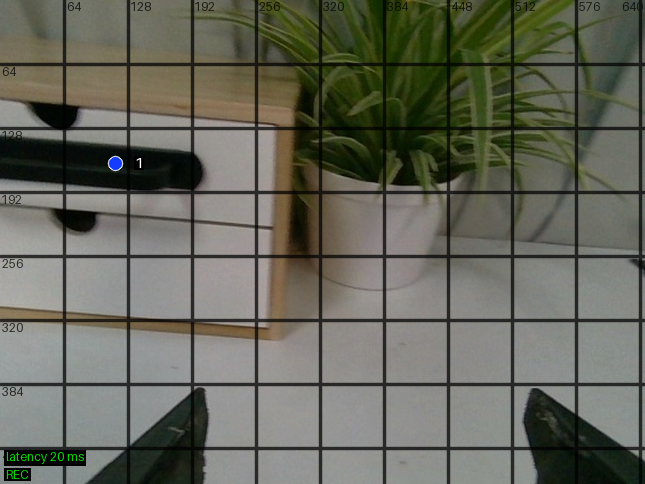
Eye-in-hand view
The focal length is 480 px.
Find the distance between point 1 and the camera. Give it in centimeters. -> 34.4 cm
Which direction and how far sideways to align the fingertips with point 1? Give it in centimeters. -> 15.6 cm left
